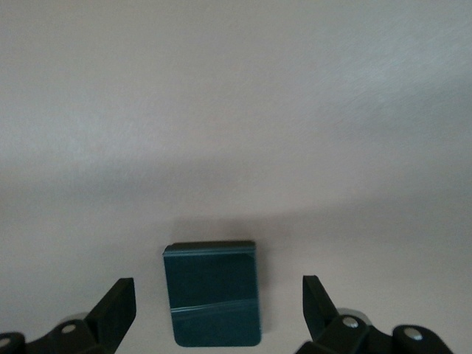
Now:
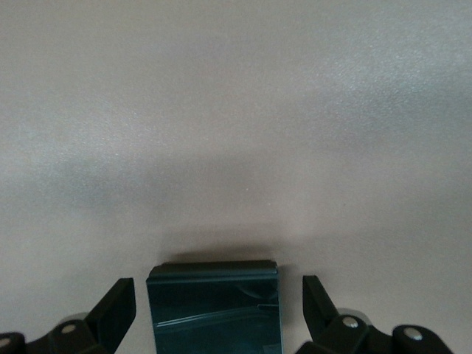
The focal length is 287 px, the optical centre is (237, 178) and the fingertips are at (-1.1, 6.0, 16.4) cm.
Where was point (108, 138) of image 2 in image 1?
[128, 145]
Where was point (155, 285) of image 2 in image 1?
[170, 257]
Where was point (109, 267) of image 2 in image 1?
[132, 245]
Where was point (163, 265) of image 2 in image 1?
[175, 244]
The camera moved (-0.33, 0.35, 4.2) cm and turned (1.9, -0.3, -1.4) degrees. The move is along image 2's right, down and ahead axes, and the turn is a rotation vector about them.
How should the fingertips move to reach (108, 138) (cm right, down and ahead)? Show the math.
Match in image 1: (128, 145)
Lens distortion: small
Corrected for the turn = (128, 145) rotated by (-1.9, 0.3, 1.4) degrees = (131, 152)
Parallax in x = 131 - 108 = 23 px
Pixels from centre = 131 - 237 = -106 px
Depth = (focal length · move right - pixels from centre · move ahead) / parallax = (287 · (-0.33) - (-106) · 4.2) / 23 = (-94.71 - (-445.2)) / 23 = 350.49 / 23 = 15.2 cm
Right of the camera = (x - centre x) · depth / focal length = (108 - 237) · 15.2 / 287 = -6.8 cm
Down from the camera = (y - centre y) · depth / focal length = (138 - 178) · 15.2 / 287 = -2.1 cm
From the fingertips = (right, down, depth) - fingertips = (-6.8, -2.1, 15.2) - (-1.1, 6.0, 16.4) = (-5.7, -8.1, -1.2) cm
Between the fingers? no
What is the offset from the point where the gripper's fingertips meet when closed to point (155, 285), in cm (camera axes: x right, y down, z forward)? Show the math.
Match in image 1: (170, 257)
Lens distortion: small
Corrected for the turn = (170, 257) rotated by (-1.9, 0.3, 1.4) degrees = (169, 266)
Parallax in y = 266 - 285 = -19 px
Pixels from centre = 266 - 178 = 88 px
Depth = (focal length · move down - pixels from centre · move ahead) / parallax = (287 · 0.35 - 88 · 4.2) / (-19) = (100.45 - 369.6) / (-19) = -269.15 / (-19) = 14.2 cm
Right of the camera = (x - centre x) · depth / focal length = (155 - 237) · 14.2 / 287 = -4.1 cm
Down from the camera = (y - centre y) · depth / focal length = (285 - 178) · 14.2 / 287 = 5.3 cm
From the fingertips = (right, down, depth) - fingertips = (-4.1, 5.3, 14.2) - (-1.1, 6.0, 16.4) = (-3.0, -0.7, -2.2) cm
Between the fingers? maybe
